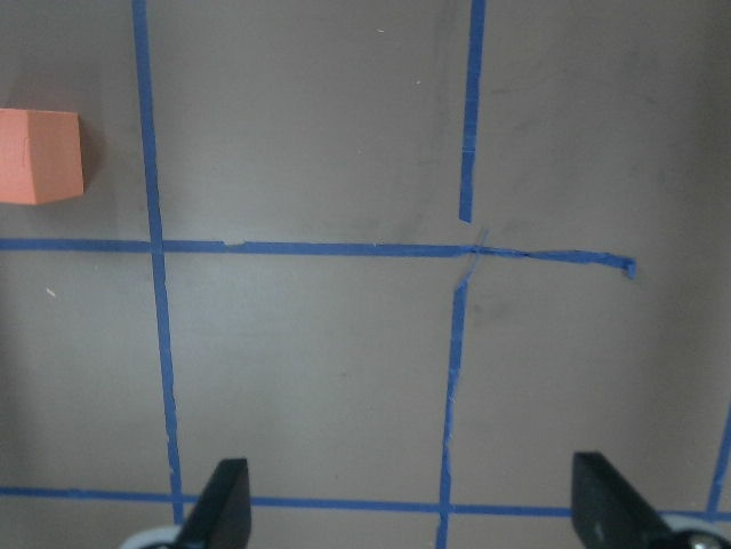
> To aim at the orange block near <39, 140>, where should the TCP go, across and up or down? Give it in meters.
left: 0.240m; up: 0.130m
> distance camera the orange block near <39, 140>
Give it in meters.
0.364m
